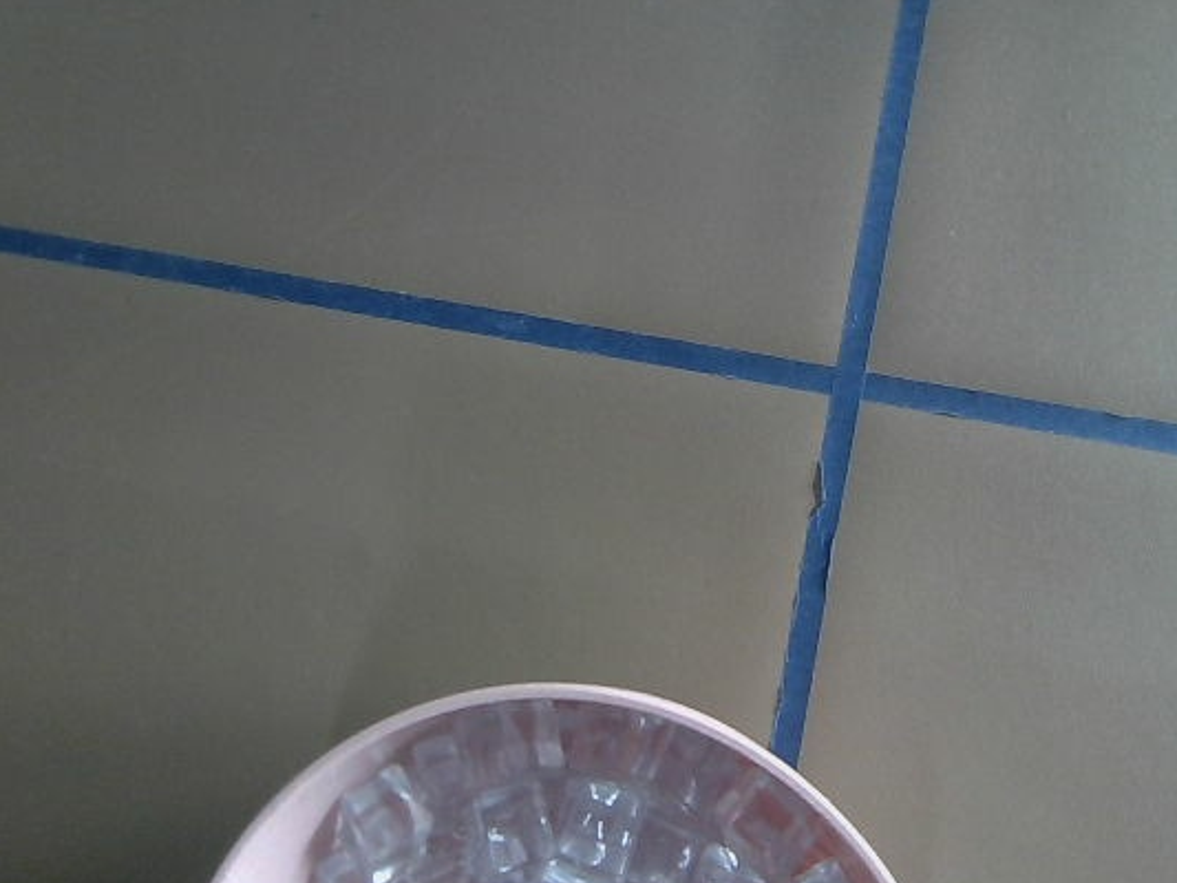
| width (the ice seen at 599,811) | 2.1 centimetres. |
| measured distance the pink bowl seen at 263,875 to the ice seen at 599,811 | 9.4 centimetres. |
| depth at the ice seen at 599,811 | 28.0 centimetres. |
